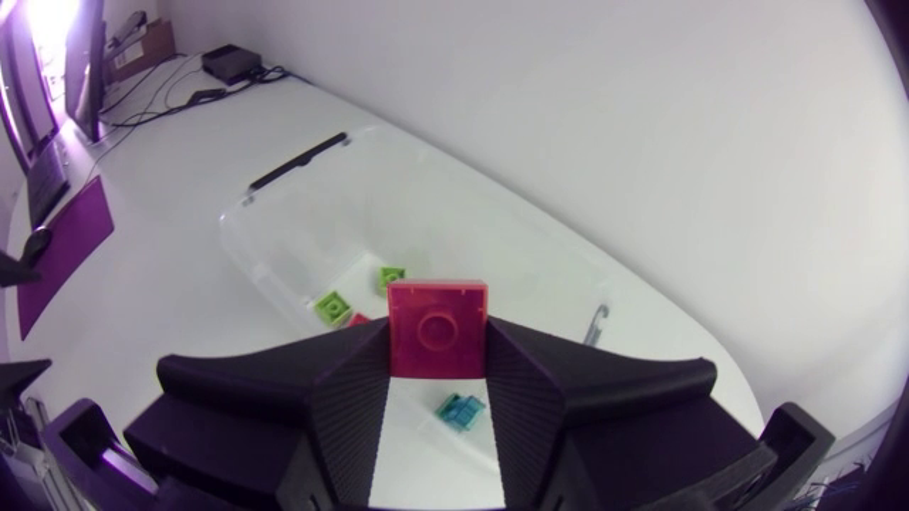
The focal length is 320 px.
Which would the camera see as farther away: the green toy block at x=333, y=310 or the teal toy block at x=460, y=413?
green toy block
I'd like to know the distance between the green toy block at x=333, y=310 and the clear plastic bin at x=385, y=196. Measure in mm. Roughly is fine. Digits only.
141
